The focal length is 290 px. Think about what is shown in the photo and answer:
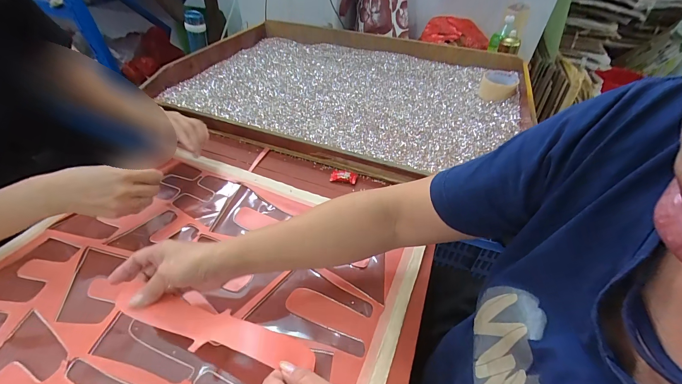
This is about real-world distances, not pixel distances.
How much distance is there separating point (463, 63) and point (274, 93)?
22.61 inches

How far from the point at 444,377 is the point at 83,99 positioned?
0.807 m

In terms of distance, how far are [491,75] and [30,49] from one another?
0.980 m

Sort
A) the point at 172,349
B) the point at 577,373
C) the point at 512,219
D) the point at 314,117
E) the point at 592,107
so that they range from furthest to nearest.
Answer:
the point at 314,117 > the point at 172,349 > the point at 512,219 > the point at 592,107 > the point at 577,373

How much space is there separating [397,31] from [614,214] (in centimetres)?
105.3

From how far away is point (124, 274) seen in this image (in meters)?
0.346

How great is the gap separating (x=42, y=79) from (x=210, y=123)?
290mm

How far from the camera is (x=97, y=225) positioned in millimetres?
470

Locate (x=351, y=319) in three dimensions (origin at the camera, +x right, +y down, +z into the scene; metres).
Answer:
(0.014, 0.164, 0.377)

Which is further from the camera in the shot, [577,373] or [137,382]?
[137,382]

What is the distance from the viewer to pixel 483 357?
0.892ft

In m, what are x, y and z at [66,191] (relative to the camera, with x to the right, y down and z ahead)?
(-0.352, 0.000, 0.376)

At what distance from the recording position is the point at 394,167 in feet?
1.778

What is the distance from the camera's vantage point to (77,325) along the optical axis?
36.1cm

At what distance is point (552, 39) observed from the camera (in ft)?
3.878

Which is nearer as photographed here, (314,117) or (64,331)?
(64,331)

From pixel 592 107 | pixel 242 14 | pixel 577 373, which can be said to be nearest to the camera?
pixel 577 373

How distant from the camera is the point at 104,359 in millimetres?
332

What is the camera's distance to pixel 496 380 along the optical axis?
0.825ft

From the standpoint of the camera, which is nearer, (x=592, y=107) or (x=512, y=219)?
(x=592, y=107)

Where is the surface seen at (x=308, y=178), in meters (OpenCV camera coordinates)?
(-0.062, -0.027, 0.567)

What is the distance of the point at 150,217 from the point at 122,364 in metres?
0.229

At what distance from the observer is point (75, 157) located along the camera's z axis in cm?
64.2
